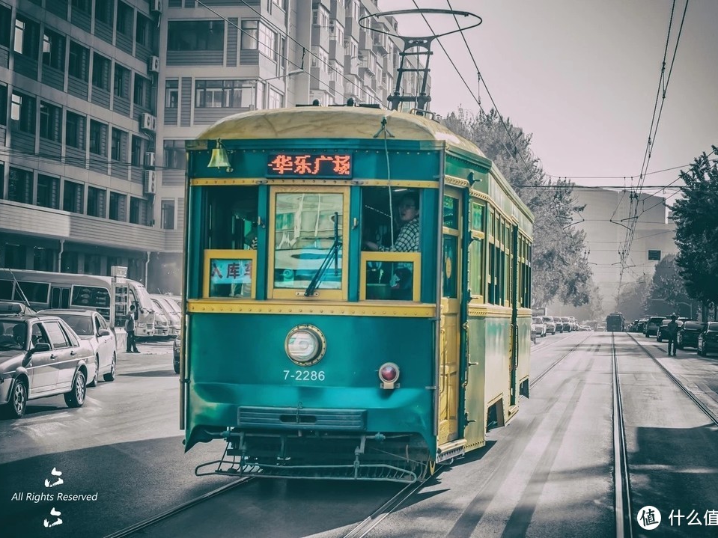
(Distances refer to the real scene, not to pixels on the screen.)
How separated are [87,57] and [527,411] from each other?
33098mm

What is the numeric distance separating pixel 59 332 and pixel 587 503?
10039 mm

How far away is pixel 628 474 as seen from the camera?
32.6 feet

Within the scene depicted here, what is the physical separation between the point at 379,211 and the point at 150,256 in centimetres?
4500

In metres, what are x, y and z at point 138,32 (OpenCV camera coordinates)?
(-10.84, -11.65, 48.17)

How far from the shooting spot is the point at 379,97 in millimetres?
70186

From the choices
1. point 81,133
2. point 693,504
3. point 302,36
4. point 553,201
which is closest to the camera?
point 693,504

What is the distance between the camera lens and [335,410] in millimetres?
7653

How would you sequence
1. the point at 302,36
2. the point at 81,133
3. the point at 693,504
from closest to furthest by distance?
1. the point at 693,504
2. the point at 81,133
3. the point at 302,36

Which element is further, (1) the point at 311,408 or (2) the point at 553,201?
(2) the point at 553,201

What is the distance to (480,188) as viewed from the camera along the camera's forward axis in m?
8.98

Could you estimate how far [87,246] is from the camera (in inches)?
1801

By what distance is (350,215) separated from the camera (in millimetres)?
7879

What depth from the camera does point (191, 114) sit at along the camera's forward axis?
162 ft

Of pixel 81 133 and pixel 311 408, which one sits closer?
pixel 311 408

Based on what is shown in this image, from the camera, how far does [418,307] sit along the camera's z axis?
7843 mm

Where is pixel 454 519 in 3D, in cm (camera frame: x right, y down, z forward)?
(73, 193, 752)

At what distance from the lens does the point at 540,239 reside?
6152 cm

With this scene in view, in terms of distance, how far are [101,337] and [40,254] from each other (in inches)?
944

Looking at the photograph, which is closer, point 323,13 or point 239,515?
point 239,515

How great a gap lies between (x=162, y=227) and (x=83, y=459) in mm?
41776

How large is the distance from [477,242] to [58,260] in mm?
36593

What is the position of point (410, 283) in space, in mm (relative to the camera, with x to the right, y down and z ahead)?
(421, 122, 7968)
